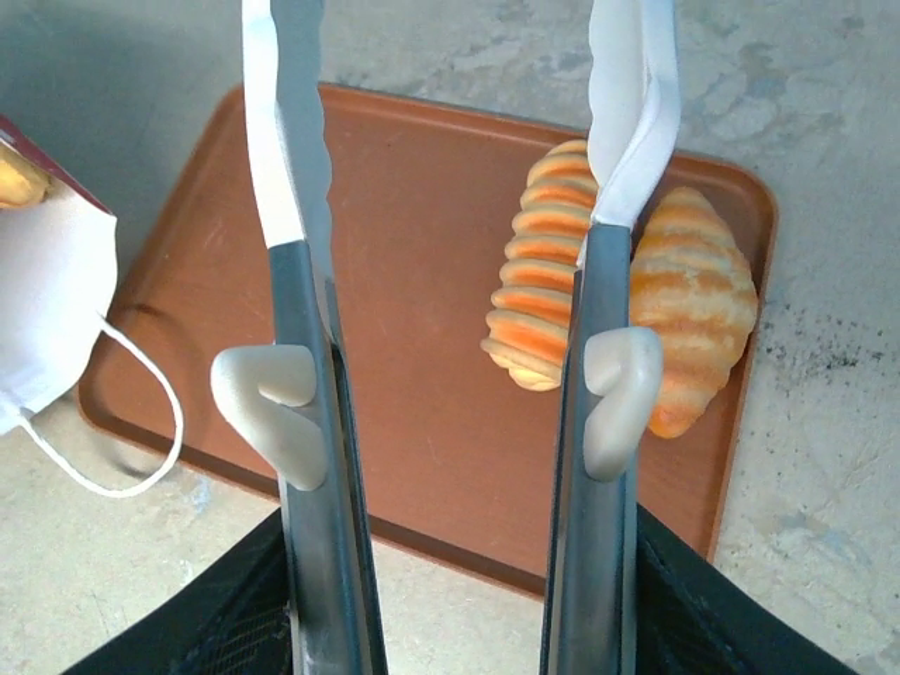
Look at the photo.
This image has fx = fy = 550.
Vector, fingertips to the croissant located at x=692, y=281, camera axes x forward, y left, z up, centimeters. -> (17.5, -11.8, 5.8)
